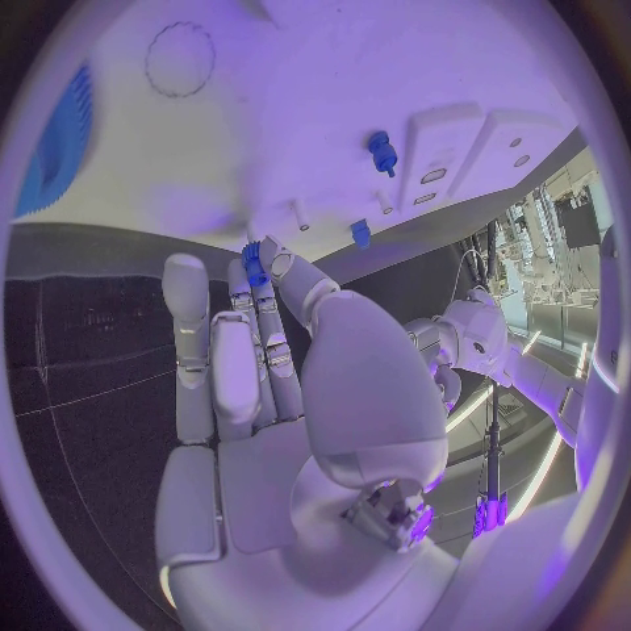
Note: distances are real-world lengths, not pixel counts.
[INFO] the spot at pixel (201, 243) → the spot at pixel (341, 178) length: 11.8 centimeters
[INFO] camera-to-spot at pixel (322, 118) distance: 6.5 centimeters
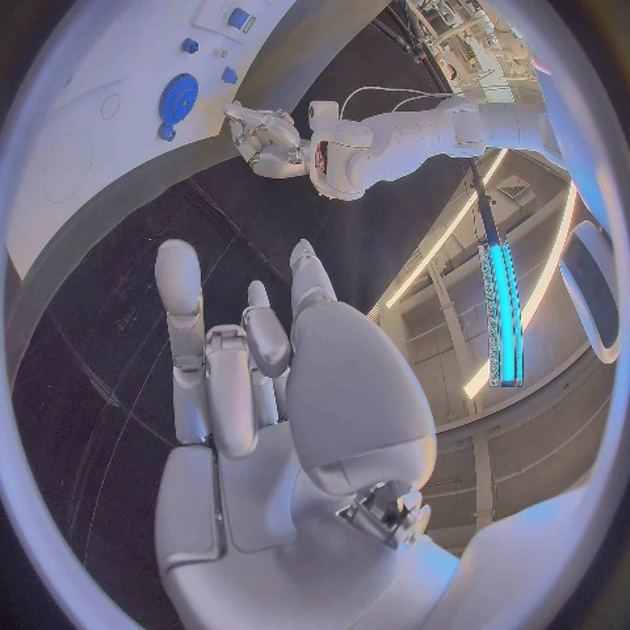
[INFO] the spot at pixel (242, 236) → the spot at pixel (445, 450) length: 227.7 centimeters
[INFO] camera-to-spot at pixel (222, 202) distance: 77.7 centimeters
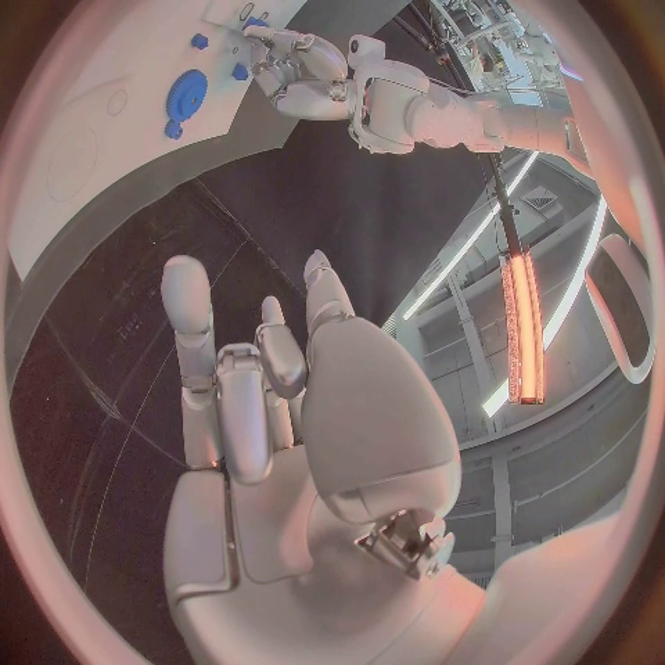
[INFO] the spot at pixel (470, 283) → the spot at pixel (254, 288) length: 335.9 centimeters
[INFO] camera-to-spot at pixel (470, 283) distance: 259.7 centimeters
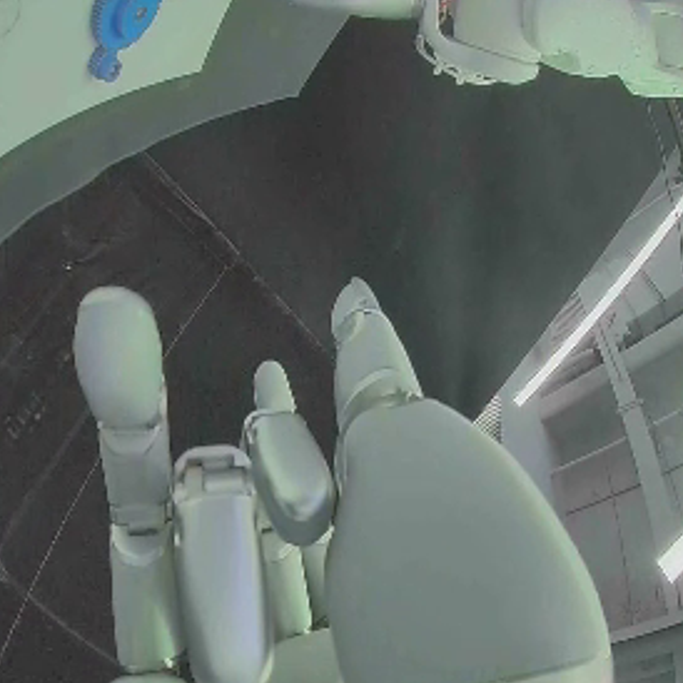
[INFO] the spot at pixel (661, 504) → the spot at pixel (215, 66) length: 246.5 centimeters
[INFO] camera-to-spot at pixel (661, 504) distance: 131.3 centimeters
